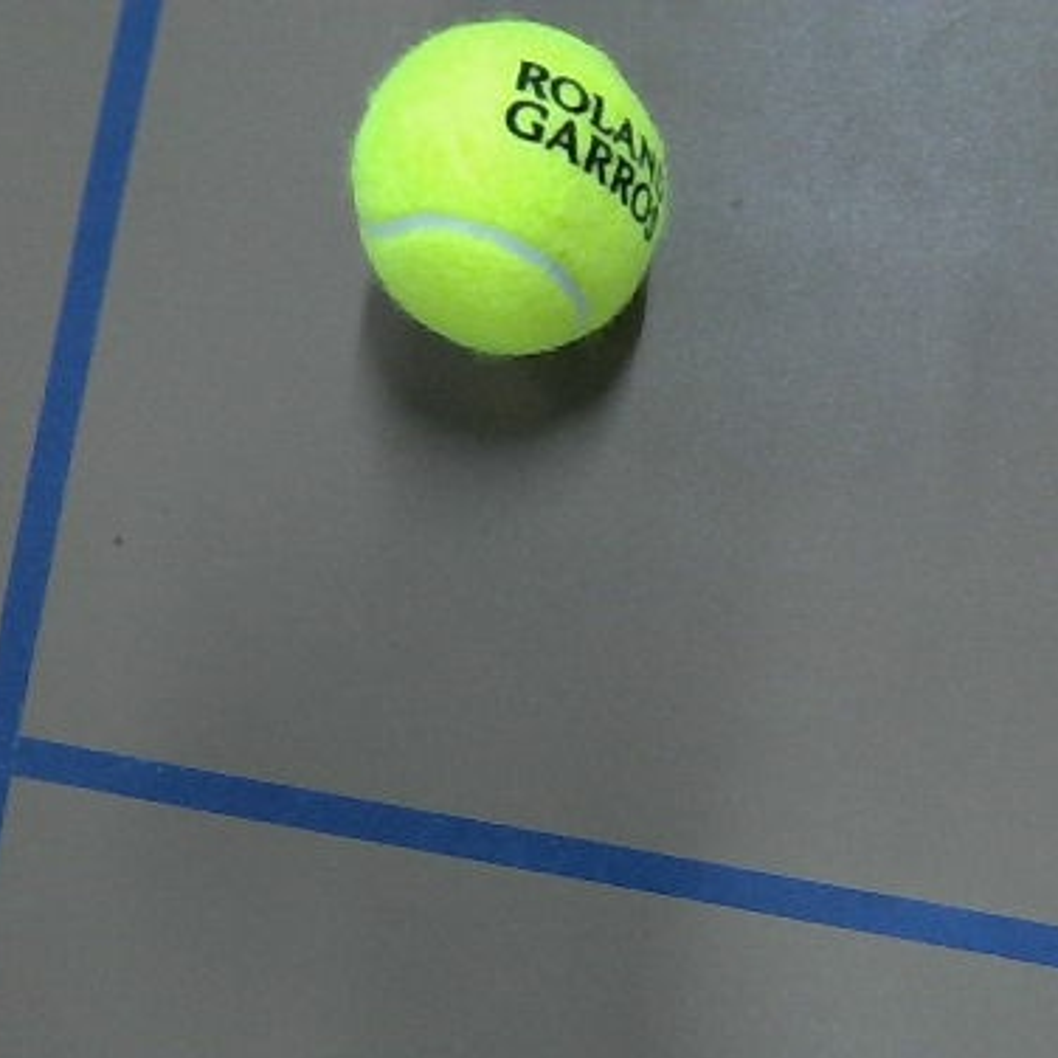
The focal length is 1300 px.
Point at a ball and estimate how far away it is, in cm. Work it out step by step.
Position in the image: (510, 170)
Endpoints: (353, 188), (665, 188)
Size in the image = 665 - 353 = 312 px
Physical size: about 6.6 cm
Depth = focal length * physical size / size in the image = 1300 * 6.6 / 312 = 27.5 cm
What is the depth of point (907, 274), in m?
0.32
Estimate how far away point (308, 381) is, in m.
0.33
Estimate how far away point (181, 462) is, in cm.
32.6
